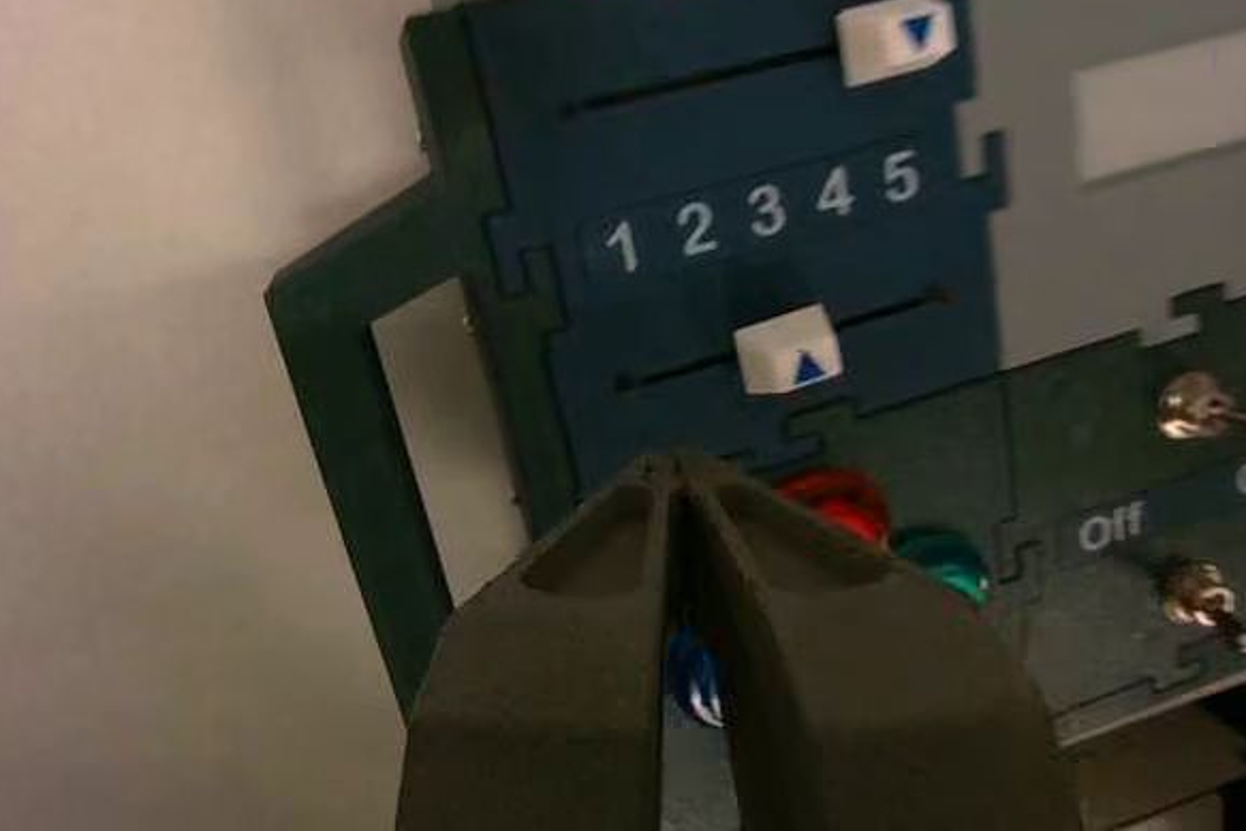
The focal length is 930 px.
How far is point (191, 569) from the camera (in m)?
0.261
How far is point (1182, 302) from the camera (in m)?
0.214
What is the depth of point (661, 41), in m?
0.170
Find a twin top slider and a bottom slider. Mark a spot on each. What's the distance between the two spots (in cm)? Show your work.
Twin top slider: at (896, 35), depth ≈ 16.5 cm
Bottom slider: at (789, 351), depth ≈ 17.6 cm
Gap in the image plane ≈ 5.9 cm
Depth gap = 17.6 − 16.5 = 1.1 cm
Straight-line distance = √(gap in the image plane² + depth gap²) = √(5.9² + 1.1²) = 6.0 cm
